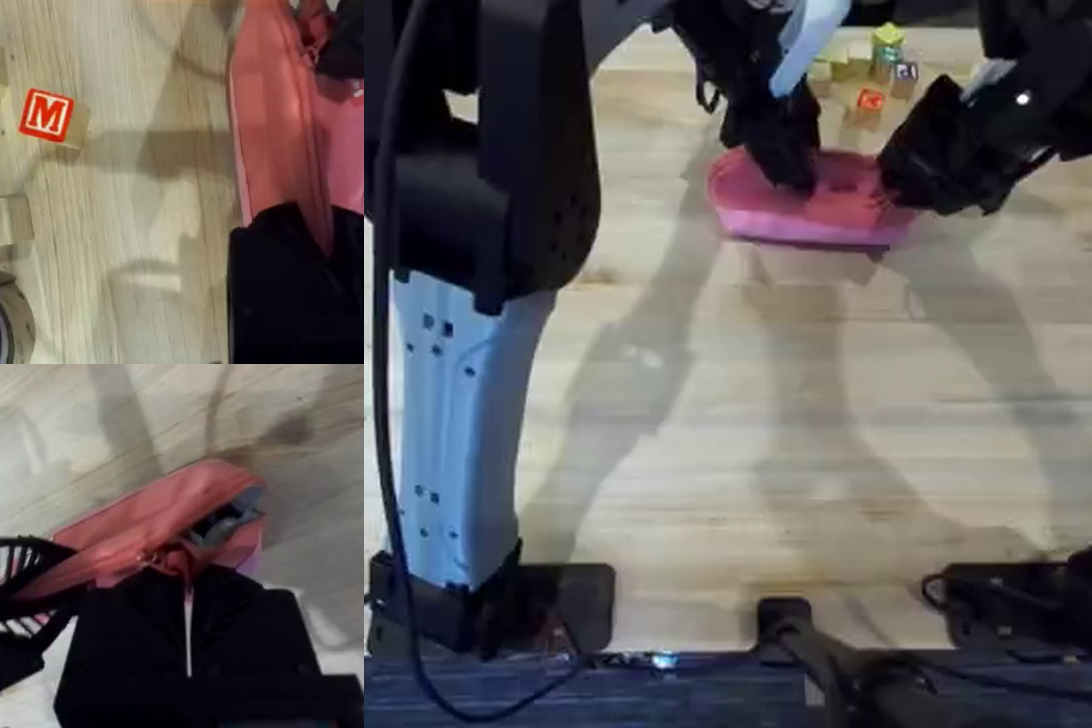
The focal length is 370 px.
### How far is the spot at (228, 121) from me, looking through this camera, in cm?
26.0

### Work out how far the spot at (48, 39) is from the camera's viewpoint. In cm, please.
27.5

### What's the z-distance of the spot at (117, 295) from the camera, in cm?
26.5

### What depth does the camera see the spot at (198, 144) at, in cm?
26.2

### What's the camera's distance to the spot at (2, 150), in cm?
27.6

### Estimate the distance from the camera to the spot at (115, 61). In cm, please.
27.0

